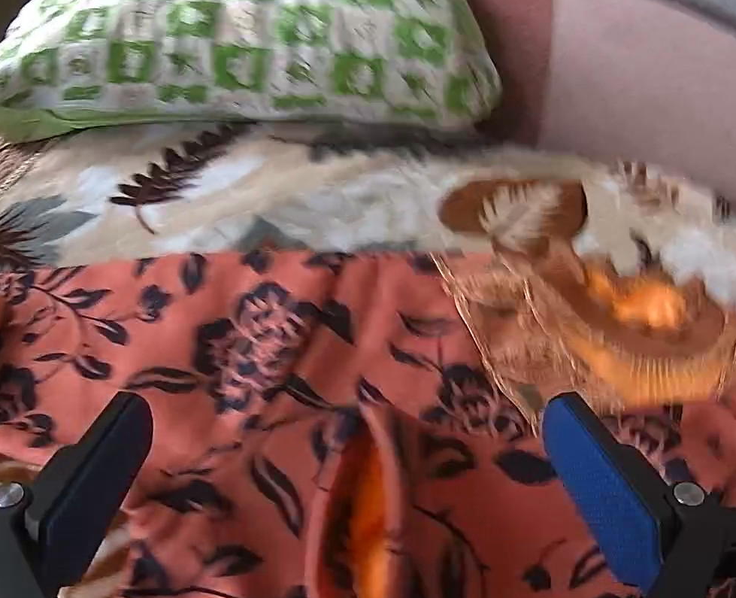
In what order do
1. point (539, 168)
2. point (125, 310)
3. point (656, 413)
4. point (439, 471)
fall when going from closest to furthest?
point (439, 471) → point (656, 413) → point (125, 310) → point (539, 168)

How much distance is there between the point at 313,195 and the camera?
0.330 m

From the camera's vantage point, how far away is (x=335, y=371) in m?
0.227

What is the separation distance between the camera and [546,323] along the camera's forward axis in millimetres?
262

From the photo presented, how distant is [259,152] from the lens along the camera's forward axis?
365 millimetres

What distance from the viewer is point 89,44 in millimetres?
294

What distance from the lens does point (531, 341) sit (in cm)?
25.4

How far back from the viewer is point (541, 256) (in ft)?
1.014

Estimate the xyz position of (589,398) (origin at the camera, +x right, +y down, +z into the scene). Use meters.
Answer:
(0.123, 0.057, 0.232)

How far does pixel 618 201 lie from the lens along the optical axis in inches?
15.51

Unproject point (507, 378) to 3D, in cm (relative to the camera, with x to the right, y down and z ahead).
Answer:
(7.5, 4.3, 23.7)

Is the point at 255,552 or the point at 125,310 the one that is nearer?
the point at 255,552

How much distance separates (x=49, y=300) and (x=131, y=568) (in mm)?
178

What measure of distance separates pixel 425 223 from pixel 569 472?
254mm

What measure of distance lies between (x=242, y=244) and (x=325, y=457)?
155 millimetres

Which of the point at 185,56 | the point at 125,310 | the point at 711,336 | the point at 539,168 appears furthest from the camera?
the point at 539,168

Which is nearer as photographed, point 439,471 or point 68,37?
point 439,471

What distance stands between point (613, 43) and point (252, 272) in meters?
0.466

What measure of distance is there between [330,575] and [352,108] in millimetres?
338

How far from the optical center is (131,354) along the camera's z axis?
212mm

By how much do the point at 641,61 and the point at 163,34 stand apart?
0.501 m

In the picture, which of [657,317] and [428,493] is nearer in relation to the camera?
[428,493]

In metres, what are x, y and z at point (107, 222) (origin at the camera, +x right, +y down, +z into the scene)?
(-0.193, -0.054, 0.301)
